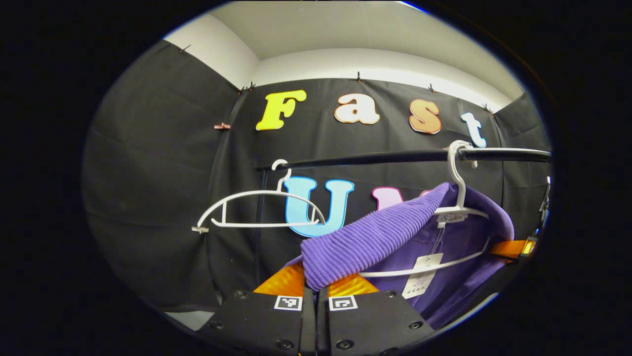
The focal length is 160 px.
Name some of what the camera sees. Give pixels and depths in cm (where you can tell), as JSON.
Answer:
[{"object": "empty white hanger", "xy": [256, 212]}, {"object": "purple ribbed sweater", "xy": [375, 237], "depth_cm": 11.0}, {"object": "paper tag", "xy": [420, 277]}, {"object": "black rail", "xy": [395, 157], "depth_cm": 20.0}]

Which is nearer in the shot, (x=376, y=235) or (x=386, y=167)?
(x=376, y=235)

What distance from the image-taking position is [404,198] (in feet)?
2.033

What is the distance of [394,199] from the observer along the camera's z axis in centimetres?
62.4

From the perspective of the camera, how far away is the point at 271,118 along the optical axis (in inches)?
34.28

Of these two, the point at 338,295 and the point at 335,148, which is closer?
the point at 338,295

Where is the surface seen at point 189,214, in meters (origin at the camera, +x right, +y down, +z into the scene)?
(-0.710, 0.211, 0.648)

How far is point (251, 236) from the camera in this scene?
2.504 ft

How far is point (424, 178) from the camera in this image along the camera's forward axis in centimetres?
60.2

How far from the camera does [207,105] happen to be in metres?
0.742

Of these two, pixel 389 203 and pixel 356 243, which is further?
pixel 389 203

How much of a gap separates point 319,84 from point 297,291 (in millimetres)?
1141

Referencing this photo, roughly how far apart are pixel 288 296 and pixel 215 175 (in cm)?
97.5

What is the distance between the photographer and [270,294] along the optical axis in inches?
2.63

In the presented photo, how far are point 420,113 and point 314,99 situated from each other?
636 millimetres

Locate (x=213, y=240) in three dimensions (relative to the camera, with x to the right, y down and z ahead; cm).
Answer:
(-61.6, 39.6, 72.9)

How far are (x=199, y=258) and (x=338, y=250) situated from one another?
100.2 centimetres

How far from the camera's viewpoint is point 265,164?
2.696 ft
